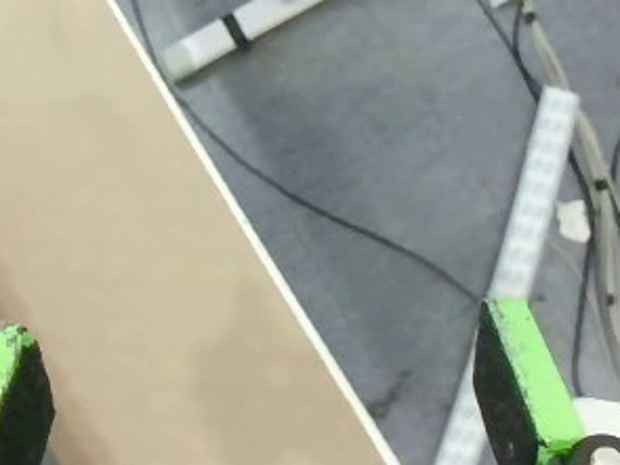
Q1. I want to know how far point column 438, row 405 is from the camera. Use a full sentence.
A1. From where the picture was taken, point column 438, row 405 is about 116cm away.

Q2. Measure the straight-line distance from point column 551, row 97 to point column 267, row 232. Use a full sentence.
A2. Point column 551, row 97 and point column 267, row 232 sit about 51cm from each other.

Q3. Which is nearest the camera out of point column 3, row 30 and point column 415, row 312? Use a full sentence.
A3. Out of point column 3, row 30 and point column 415, row 312, closest to the camera is point column 3, row 30.

